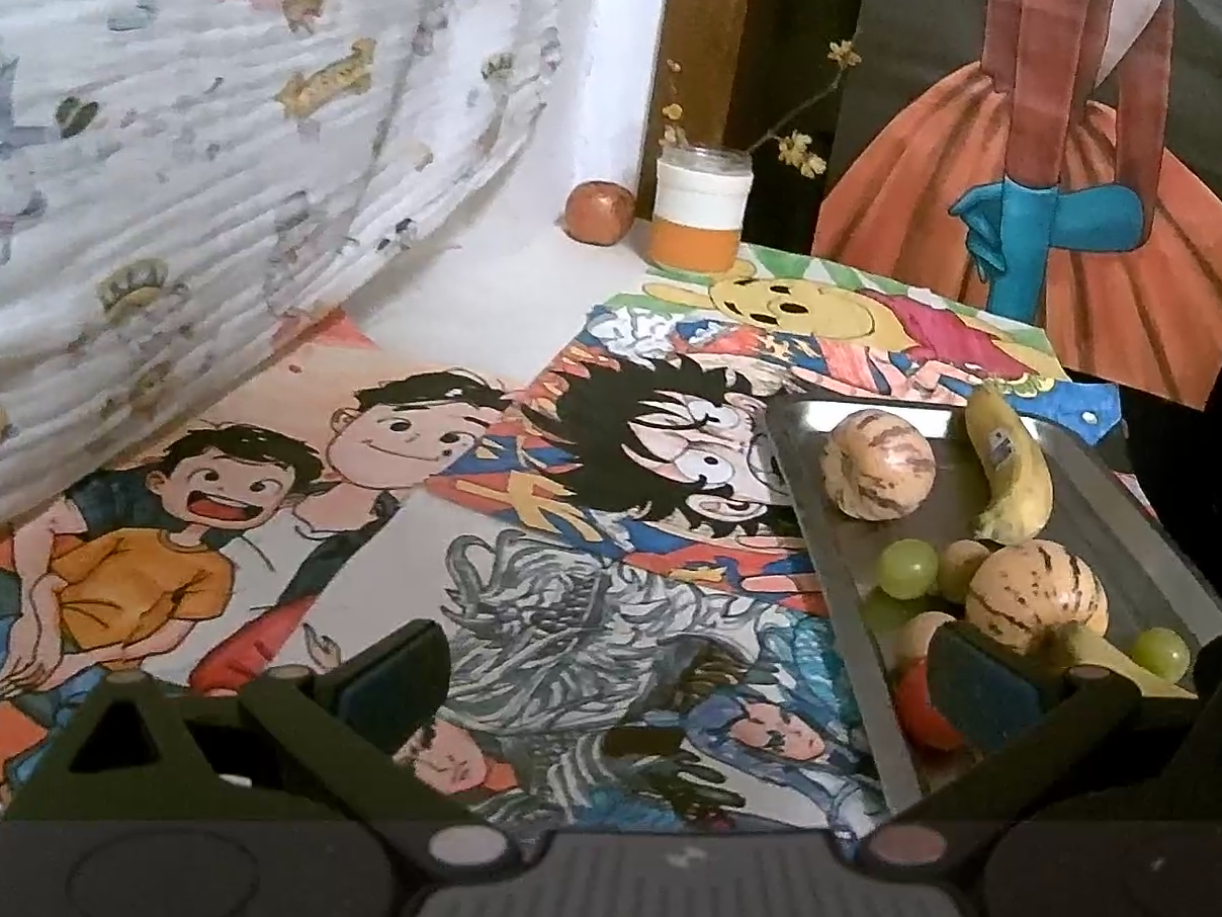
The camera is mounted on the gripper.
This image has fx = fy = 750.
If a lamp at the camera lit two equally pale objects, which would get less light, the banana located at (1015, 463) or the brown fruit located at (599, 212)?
The brown fruit.
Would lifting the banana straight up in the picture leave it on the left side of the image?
No.
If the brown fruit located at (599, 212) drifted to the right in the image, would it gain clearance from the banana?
No.
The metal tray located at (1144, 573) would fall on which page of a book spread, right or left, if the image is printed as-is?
Right.
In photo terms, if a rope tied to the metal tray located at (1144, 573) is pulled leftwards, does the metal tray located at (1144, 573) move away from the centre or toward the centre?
Toward the centre.
